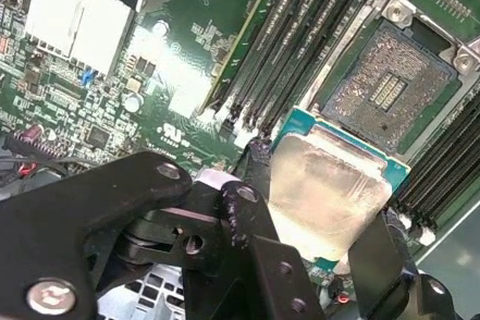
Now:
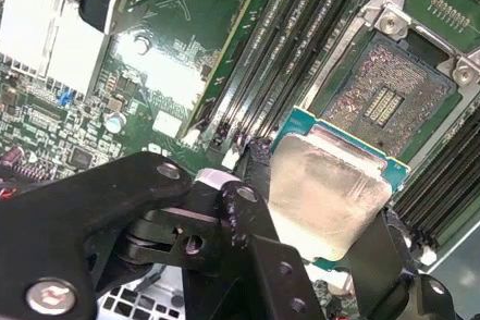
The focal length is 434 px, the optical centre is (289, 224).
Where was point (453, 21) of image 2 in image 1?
[455, 11]
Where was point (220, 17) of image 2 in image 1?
[236, 3]
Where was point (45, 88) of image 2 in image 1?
[67, 68]
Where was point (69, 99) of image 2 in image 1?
[90, 79]
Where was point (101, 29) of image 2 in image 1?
[133, 7]
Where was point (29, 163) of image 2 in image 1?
[49, 141]
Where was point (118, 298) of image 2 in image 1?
hidden
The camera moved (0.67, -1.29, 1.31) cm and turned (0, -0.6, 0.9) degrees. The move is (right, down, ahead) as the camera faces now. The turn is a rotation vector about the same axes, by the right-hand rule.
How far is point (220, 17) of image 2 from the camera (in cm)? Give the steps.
In image 1: (236, 3)
Lens distortion: small
Without the rotation = (236, 3) rotated by (0, 0.6, -0.9) degrees = (237, 4)
Shift in x = 237 − 220 = 17 px
Pixels from centre = 237 − 289 = -52 px
Depth = (focal length × move right − pixels from centre × move ahead) ÷ shift = (434 × 0.67 − (-52) × 1.31) ÷ 17 = (290.78 − (-68.12)) ÷ 17 = 358.9 ÷ 17 = 21.1 cm
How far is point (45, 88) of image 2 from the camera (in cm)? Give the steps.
In image 1: (67, 68)
Lens distortion: small
Without the rotation = (67, 68) rotated by (0, 0.6, -0.9) degrees = (70, 72)
Shift in x = 70 − 45 = 25 px
Pixels from centre = 70 − 289 = -219 px
Depth = (focal length × move right − pixels from centre × move ahead) ÷ shift = (434 × 0.67 − (-219) × 1.31) ÷ 25 = (290.78 − (-286.89)) ÷ 25 = 577.67 ÷ 25 = 23.1 cm
